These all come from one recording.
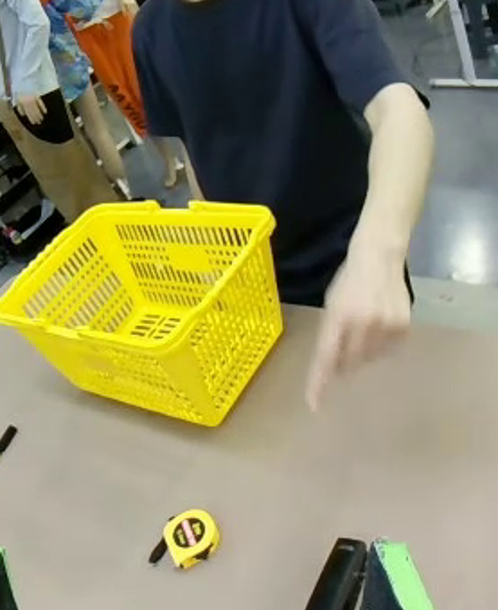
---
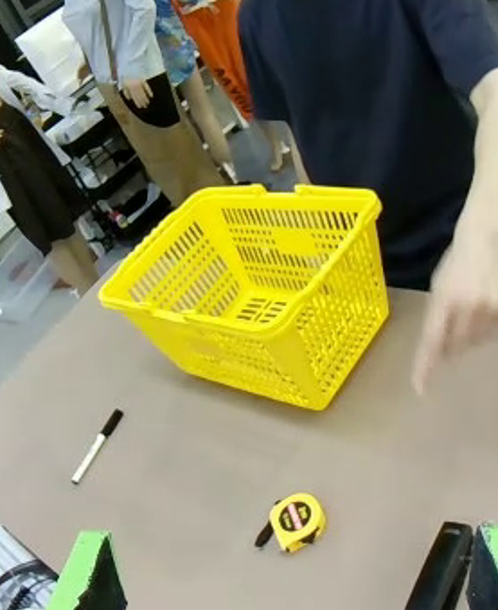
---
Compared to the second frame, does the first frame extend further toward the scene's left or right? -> right
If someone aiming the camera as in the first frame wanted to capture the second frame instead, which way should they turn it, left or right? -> left
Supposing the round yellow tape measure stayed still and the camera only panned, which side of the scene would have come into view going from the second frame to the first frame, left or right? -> right
